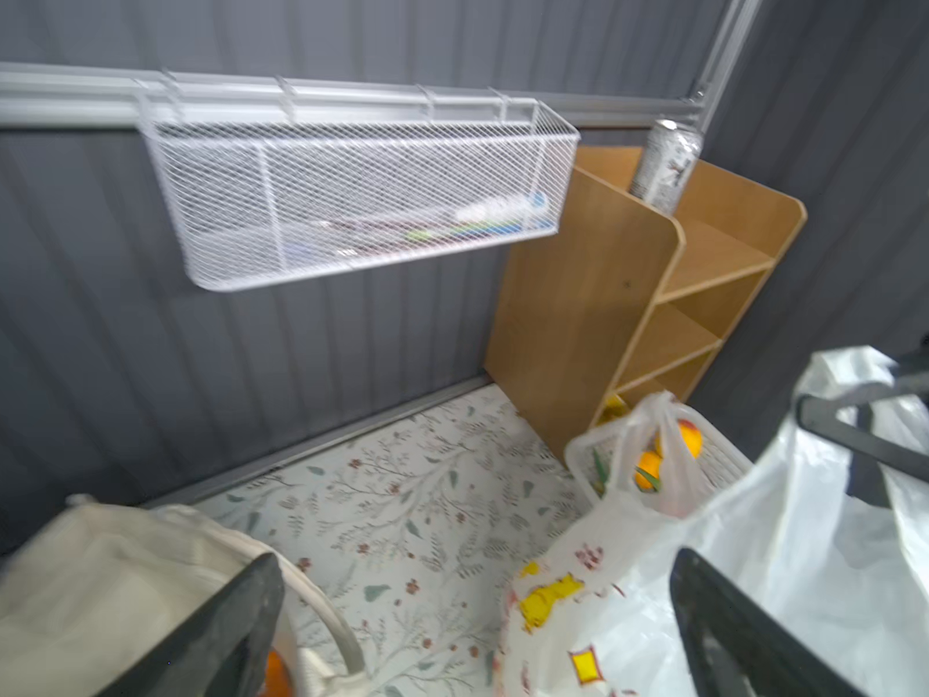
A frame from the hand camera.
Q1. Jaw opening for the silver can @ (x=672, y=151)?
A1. about 56 millimeters

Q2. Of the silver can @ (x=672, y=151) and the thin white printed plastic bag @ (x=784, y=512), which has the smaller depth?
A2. the thin white printed plastic bag

